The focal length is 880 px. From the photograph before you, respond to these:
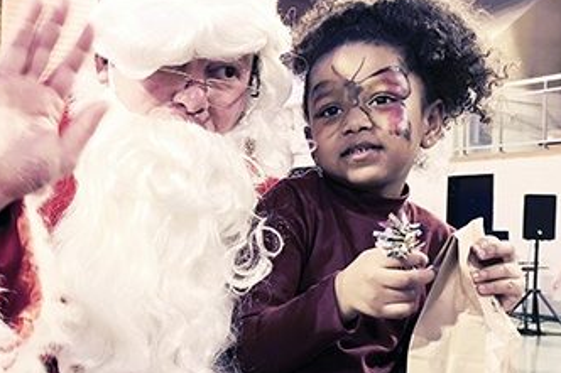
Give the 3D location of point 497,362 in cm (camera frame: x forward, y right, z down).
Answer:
(116, 28, 23)

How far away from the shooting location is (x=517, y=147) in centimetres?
1218

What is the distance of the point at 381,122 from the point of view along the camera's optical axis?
1327 millimetres

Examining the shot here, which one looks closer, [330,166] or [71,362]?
[71,362]

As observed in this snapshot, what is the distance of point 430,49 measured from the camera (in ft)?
4.74

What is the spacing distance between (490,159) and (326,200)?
37.0 feet

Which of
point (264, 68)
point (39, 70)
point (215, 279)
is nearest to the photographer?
point (39, 70)

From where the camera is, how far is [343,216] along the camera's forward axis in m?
1.31

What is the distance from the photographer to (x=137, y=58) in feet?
4.10

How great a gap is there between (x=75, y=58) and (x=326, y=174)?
52 cm

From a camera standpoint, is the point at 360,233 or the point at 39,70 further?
the point at 360,233

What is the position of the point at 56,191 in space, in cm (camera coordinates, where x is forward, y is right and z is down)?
(116, -30, 1)

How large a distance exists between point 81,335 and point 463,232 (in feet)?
1.69

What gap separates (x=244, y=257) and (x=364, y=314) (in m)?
0.21

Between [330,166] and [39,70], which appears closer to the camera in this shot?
[39,70]

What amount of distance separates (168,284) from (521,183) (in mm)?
11108

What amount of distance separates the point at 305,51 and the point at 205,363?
0.60 m

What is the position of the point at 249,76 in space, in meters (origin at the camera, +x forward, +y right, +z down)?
(1.37, -0.05, -0.17)

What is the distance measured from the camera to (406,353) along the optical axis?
4.13 ft

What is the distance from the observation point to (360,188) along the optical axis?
1335 mm

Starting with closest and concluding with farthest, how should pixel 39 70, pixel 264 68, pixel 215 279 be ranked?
pixel 39 70
pixel 215 279
pixel 264 68

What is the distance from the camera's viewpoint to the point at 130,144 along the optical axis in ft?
3.88

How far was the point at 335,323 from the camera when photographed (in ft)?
3.55
